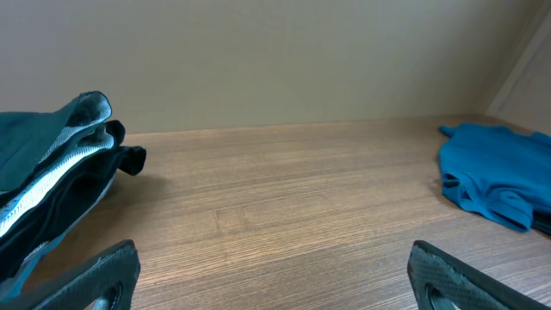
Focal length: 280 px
Query: Work out how far pixel <201, 105> is from the camera's viewpoint. [inches] Digits only.
Result: 22.9
Query: Work out how far pixel <430, 156> is from the camera's viewpoint. [inches] Digits only.
Result: 23.3
Query: Work out how far pixel <339, 24> is from the camera's viewpoint. [inches] Digits only.
Result: 23.0
Query: Work out how far pixel <40, 164> is from the camera's viewpoint. [inches] Digits only.
Result: 10.2
Query: Work out how far pixel <524, 28> is from the camera's viewpoint. [inches] Digits only.
Result: 30.0
Query: Work out how far pixel <245, 289> is from the camera's viewpoint. [inches] Digits only.
Result: 11.0
